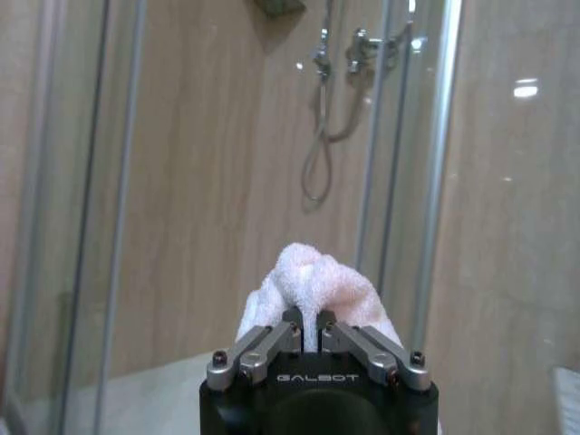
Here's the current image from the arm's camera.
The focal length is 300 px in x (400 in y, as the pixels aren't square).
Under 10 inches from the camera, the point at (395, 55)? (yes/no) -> No.
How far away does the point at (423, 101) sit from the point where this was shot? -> 40.5 inches.
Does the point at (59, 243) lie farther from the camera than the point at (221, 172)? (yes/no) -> No.
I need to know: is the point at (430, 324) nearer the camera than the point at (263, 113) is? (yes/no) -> Yes.
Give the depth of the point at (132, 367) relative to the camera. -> 43.5 inches.
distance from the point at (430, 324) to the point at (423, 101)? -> 22.9 inches.
